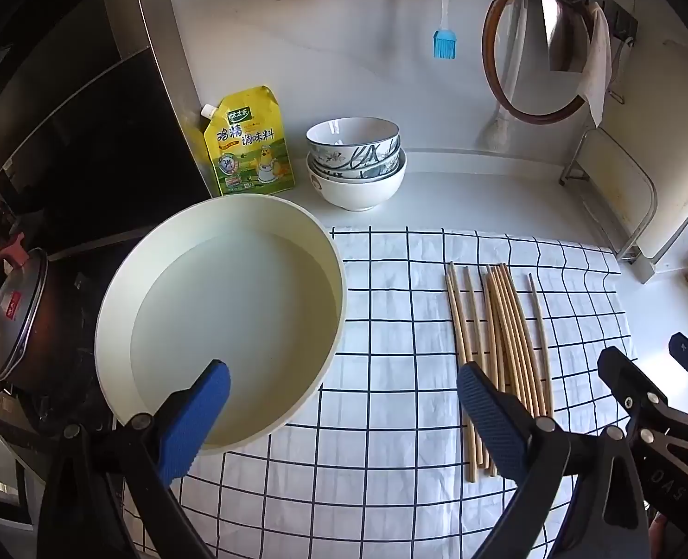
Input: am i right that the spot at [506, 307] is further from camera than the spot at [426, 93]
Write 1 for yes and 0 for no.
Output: 0
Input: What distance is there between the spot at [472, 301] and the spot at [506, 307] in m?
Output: 0.045
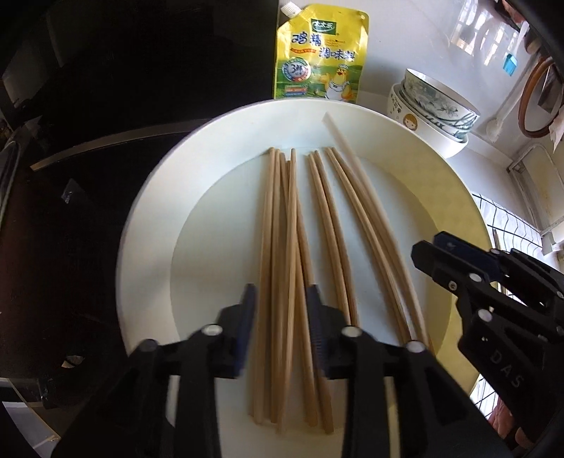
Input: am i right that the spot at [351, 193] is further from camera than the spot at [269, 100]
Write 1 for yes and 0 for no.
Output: 1
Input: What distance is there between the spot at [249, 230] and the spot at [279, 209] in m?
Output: 0.031
